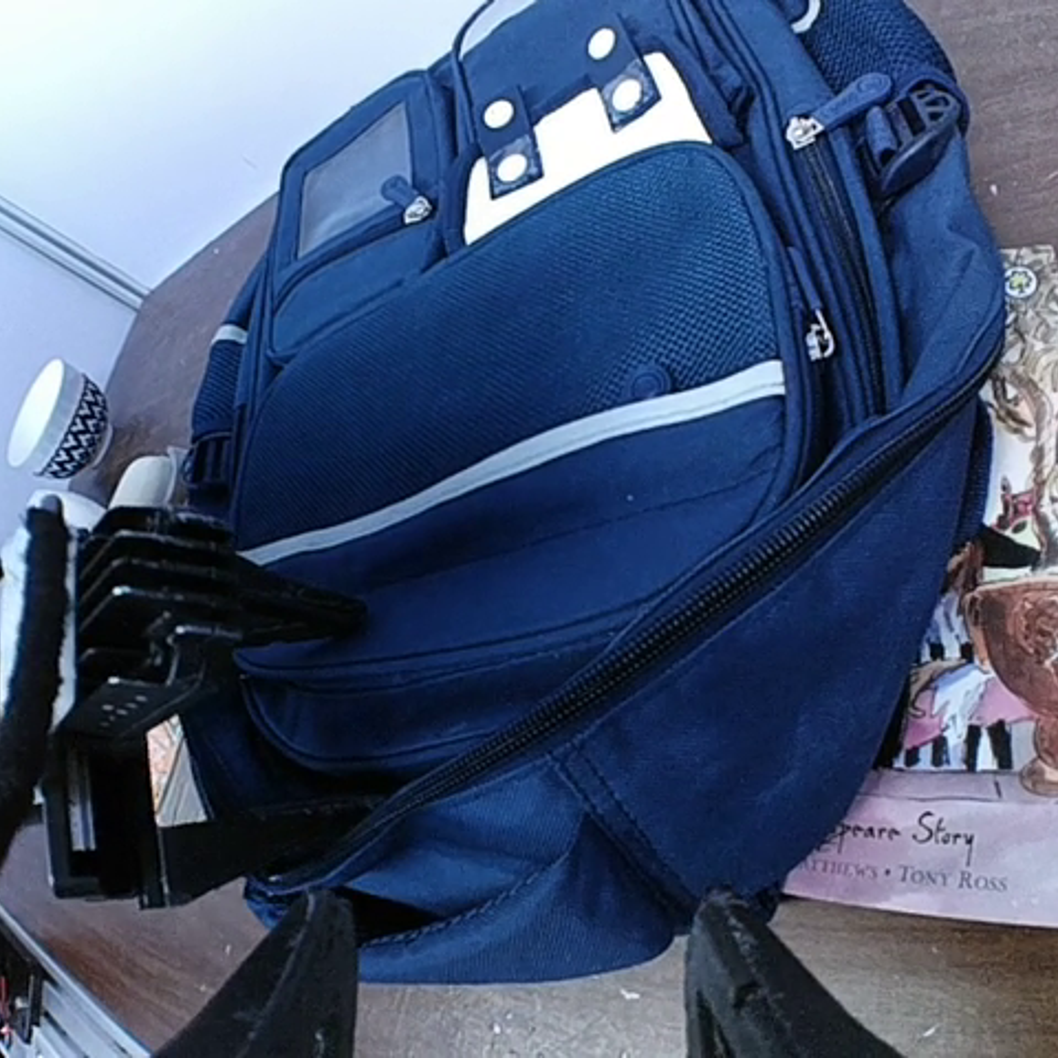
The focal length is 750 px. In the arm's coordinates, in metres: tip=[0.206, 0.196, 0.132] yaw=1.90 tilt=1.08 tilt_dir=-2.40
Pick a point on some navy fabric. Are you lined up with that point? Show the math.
Navy fabric: pixel (613, 695)
Spot straight below the gripper: (785, 901)
Error right in the image ≈ -0.006 m
Error up in the image ≈ 0.044 m
Image right, in the arm's axes = (cos(yaw), sin(yaw)) = (cos(1.90), sin(1.90)) = (-0.323, 0.946)
Image up, in the arm's axes = (-sin(yaw), cos(yaw)) = (-0.946, -0.323)
Move = error right × image right + error up × image up = -0.006 × (-0.323, 0.946) + 0.044 × (-0.946, -0.323) = (-0.040, -0.020) m
Goal = tip + move = (0.206, 0.196) + (-0.040, -0.020) = (0.166, 0.176) m
Length of the move = √((-0.040)² + (-0.020)²) = 0.045 m
Lined up (within 0.02 m)? 0.045 ≥ 0.02, so no
